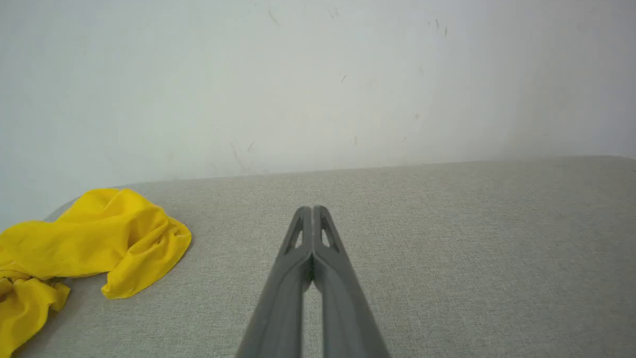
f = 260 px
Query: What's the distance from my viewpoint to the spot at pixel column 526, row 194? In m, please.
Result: 0.341 m
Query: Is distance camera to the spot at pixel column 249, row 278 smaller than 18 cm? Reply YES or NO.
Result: NO
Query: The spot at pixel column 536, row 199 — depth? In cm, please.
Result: 33.2 cm
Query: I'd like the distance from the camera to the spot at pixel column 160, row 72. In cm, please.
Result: 45.1 cm
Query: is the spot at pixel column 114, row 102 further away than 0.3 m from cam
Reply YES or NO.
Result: YES
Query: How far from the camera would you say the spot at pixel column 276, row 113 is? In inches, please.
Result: 19.8 in
